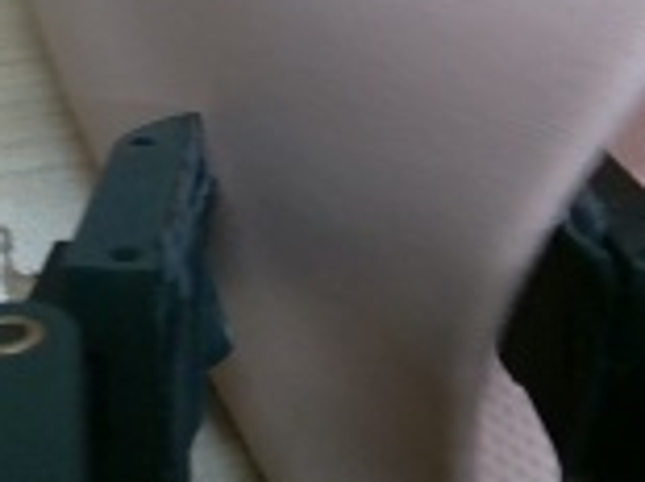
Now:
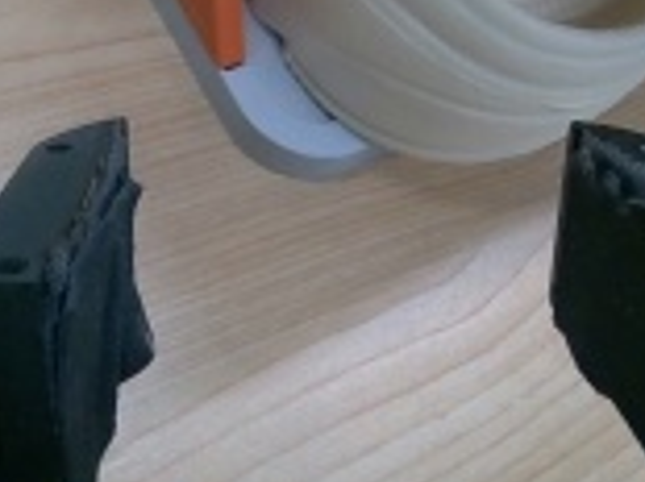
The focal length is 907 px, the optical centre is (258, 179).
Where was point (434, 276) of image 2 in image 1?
out of view
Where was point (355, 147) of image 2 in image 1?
out of view
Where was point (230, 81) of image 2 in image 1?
out of view
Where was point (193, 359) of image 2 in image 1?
out of view
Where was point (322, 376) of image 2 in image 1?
out of view
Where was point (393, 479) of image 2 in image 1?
out of view
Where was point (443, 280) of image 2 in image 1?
out of view
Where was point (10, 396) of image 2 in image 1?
on the gripper
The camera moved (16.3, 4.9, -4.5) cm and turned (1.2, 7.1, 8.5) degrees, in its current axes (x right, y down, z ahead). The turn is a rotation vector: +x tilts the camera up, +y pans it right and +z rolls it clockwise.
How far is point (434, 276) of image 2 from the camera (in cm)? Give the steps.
Match in image 1: out of view, so can't triangulate
Depth ≈ 21.8 cm
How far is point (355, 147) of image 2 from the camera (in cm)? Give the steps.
Match in image 1: out of view, so can't triangulate
Depth ≈ 21.3 cm
